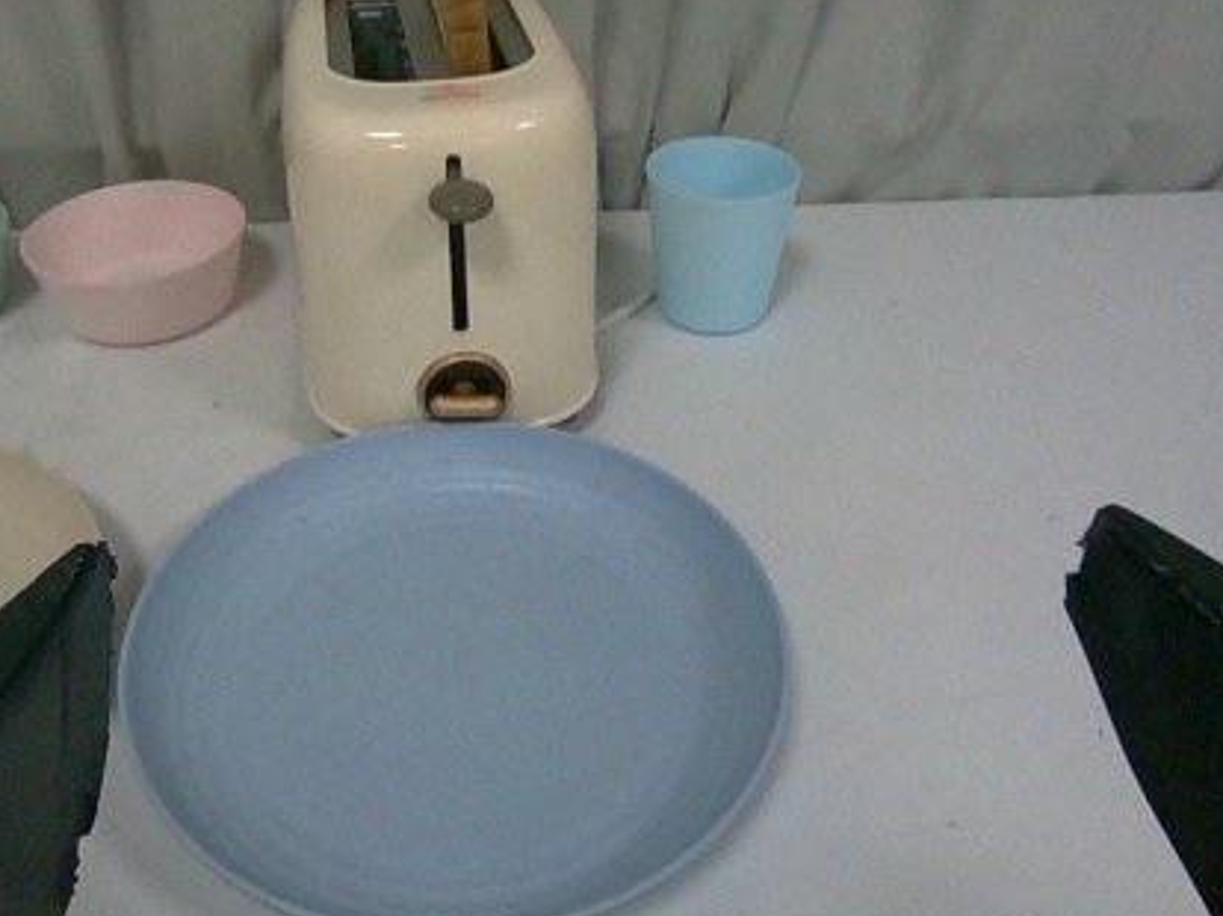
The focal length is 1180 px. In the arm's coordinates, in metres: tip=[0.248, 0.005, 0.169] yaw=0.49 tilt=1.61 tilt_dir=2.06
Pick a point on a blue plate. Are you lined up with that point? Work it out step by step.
Blue plate: at (453, 678)
Going straight down, the gripper lands: below the picture
Gap right in the picture ≈ -0.016 m
Gap up in the picture ≈ 0.224 m
Picture right, in the arm's axes = (cos(yaw), sin(yaw)) = (cos(0.49), sin(0.49)) = (0.882, 0.471)
Picture up, in the arm's axes = (-sin(yaw), cos(yaw)) = (-0.471, 0.882)
Move = gap right × picture right + gap up × picture up = -0.016 × (0.882, 0.471) + 0.224 × (-0.471, 0.882) = (-0.120, 0.190) m
New position = tip + move = (0.248, 0.005) + (-0.120, 0.190) = (0.128, 0.195) m
Length of the move = √((-0.120)² + 0.190²) = 0.225 m
Lined up (within 0.02 m)? 0.225 ≥ 0.02, so no
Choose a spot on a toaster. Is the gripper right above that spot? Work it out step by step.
Toaster: at (444, 196)
Going straight down, the gripper lands: below the picture
Gap right in the picture ≈ -0.015 m
Gap up in the picture ≈ 0.327 m
Picture right, in the arm's axes = (cos(yaw), sin(yaw)) = (cos(0.49), sin(0.49)) = (0.882, 0.471)
Picture up, in the arm's axes = (-sin(yaw), cos(yaw)) = (-0.471, 0.882)
Move = gap right × picture right + gap up × picture up = -0.015 × (0.882, 0.471) + 0.327 × (-0.471, 0.882) = (-0.167, 0.281) m
New position = tip + move = (0.248, 0.005) + (-0.167, 0.281) = (0.081, 0.286) m
Length of the move = √((-0.167)² + 0.281²) = 0.327 m
Lined up (within 0.02 m)? 0.327 ≥ 0.02, so no
